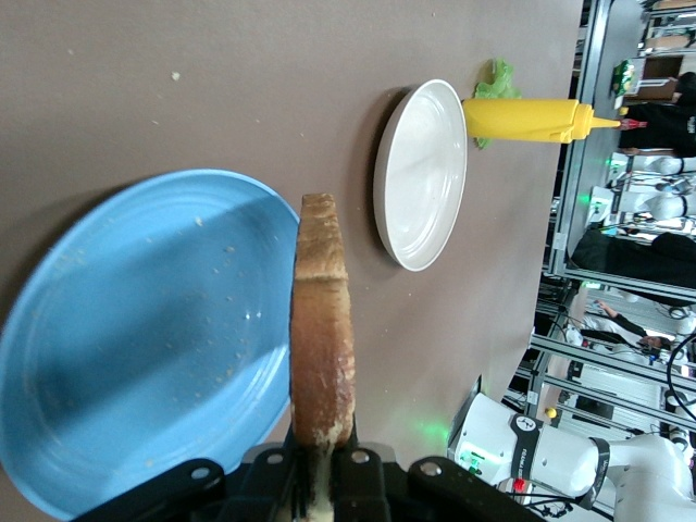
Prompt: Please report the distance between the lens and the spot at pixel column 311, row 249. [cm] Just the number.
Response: 13.1

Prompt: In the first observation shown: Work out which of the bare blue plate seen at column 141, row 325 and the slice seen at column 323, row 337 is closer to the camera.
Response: slice

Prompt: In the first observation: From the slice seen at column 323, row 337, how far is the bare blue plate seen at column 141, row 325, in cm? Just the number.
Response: 16.3

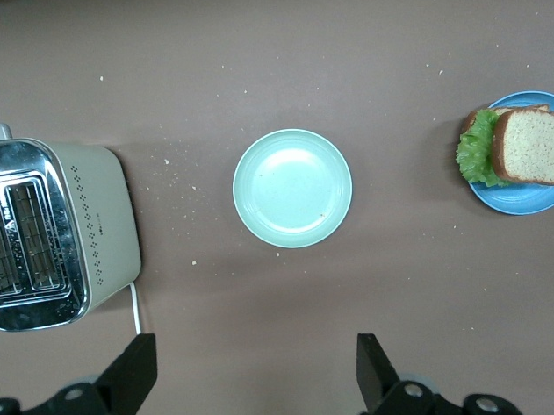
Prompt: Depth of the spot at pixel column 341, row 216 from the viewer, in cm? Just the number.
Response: 57.5

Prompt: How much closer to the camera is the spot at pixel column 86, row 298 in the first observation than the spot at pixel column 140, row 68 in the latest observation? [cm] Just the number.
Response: 37.5

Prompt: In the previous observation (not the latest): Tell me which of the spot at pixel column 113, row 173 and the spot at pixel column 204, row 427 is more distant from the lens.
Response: spot at pixel column 204, row 427

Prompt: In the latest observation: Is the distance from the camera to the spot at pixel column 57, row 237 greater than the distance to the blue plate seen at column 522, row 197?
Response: no

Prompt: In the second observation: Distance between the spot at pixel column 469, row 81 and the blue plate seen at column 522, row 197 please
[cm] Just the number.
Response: 21.6

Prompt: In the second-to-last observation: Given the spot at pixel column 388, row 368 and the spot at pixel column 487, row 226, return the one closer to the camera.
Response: spot at pixel column 388, row 368

